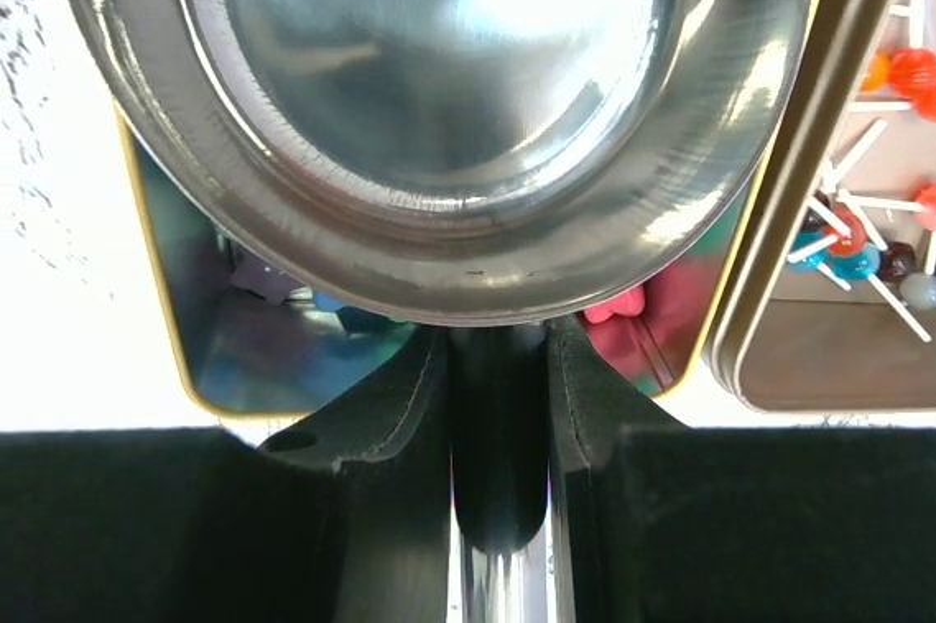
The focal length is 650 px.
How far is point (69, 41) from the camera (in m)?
0.149
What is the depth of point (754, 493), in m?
0.032
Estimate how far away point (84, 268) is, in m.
0.176
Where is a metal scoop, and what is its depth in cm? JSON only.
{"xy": [444, 64], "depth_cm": 11.7}
